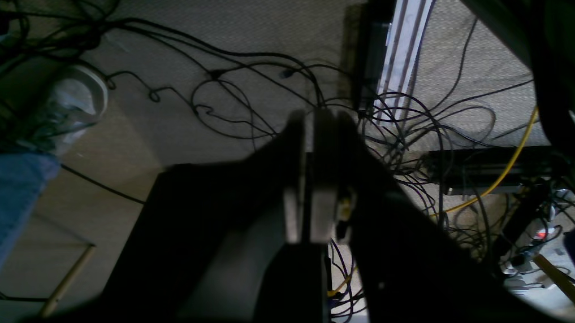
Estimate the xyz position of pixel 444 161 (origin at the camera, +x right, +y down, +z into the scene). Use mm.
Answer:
(481, 1, 898)

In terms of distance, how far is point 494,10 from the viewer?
0.785 feet

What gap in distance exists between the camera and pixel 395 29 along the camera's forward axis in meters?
0.61

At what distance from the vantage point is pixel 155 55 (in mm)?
790

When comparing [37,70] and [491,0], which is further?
[37,70]

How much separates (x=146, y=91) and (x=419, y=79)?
0.73 m

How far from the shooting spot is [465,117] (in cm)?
80.9

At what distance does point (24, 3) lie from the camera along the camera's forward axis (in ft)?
2.40

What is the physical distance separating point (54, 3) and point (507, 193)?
134.7 centimetres

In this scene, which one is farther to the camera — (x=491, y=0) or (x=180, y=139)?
(x=180, y=139)

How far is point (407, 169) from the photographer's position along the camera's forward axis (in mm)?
953

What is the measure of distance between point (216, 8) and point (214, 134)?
0.38m

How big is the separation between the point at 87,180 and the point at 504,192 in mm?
1465

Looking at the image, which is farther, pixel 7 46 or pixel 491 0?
pixel 7 46

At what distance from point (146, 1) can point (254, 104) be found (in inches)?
13.28

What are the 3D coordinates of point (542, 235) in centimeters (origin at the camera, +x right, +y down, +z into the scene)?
(84.2, 24.4, 94.1)

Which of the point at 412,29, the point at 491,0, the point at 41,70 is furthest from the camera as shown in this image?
the point at 41,70

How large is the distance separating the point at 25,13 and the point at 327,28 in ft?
2.31

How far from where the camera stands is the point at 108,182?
1.21 meters

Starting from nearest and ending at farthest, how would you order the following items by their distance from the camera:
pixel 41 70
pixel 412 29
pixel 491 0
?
pixel 491 0
pixel 412 29
pixel 41 70

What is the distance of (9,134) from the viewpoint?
2.845 ft

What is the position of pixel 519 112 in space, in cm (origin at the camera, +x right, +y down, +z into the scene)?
(63.3, -13.3, 77.8)

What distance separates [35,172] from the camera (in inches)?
33.72
